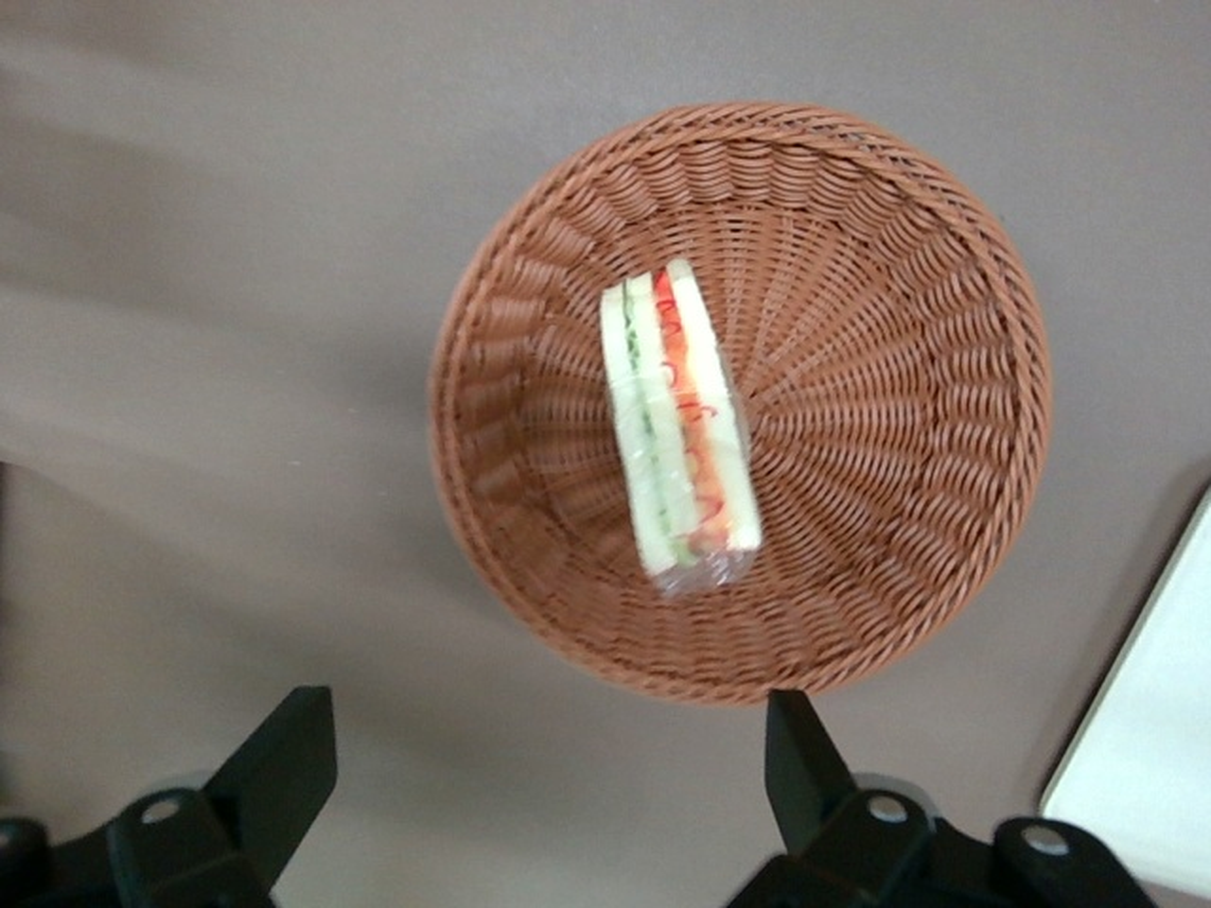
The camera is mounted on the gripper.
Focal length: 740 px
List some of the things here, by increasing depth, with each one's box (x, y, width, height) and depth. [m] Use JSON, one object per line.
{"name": "wrapped sandwich", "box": [600, 259, 161, 335], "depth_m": 0.302}
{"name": "brown wicker basket", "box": [431, 104, 619, 600], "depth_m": 0.372}
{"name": "white rectangular board", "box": [1041, 492, 170, 405], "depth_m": 0.444}

